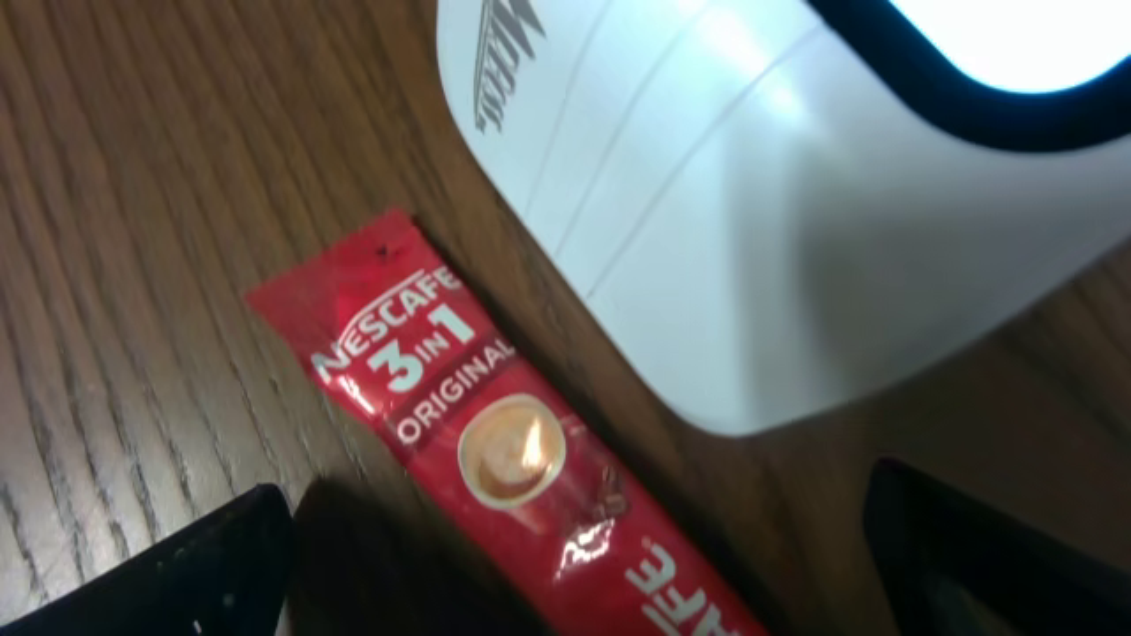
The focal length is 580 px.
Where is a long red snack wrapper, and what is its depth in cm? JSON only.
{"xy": [382, 324], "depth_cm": 10.6}
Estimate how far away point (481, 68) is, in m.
0.092
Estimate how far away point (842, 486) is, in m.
0.109
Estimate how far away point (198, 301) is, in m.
0.110
